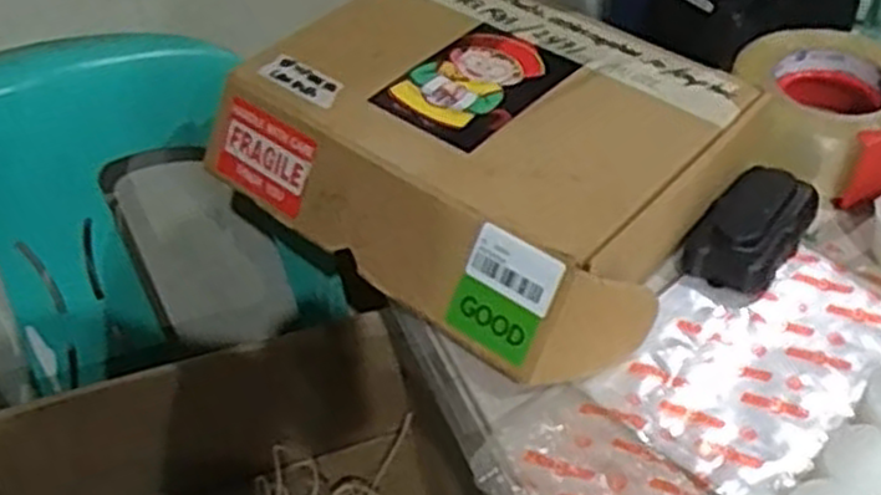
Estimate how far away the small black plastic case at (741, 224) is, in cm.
54.5
